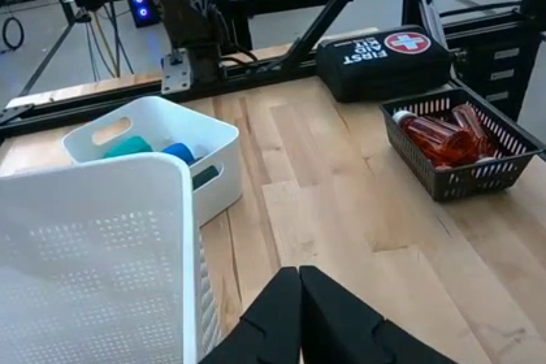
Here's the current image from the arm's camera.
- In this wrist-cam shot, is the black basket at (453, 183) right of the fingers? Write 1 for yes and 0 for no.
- 1
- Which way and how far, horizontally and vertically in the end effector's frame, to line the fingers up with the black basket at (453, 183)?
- 18.4 cm to the right / 6.8 cm down
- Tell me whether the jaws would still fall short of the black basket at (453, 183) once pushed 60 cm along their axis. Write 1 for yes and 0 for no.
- 0
